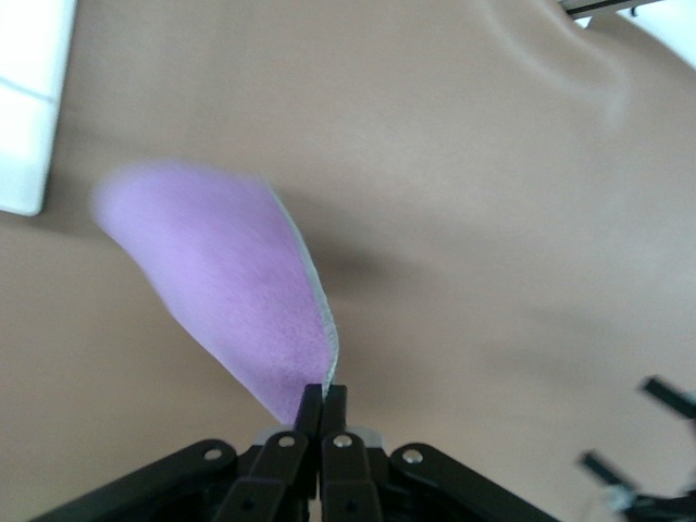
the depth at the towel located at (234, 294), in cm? Roughly 19.1 cm.
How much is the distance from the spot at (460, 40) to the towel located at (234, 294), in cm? Roughly 44.9 cm.
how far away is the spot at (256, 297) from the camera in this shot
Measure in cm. Roughly 18.9 cm.
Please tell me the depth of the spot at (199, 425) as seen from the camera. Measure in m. Roughly 0.546 m.
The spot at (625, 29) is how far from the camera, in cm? Roughly 56.0 cm.
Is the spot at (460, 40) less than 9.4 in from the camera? No.
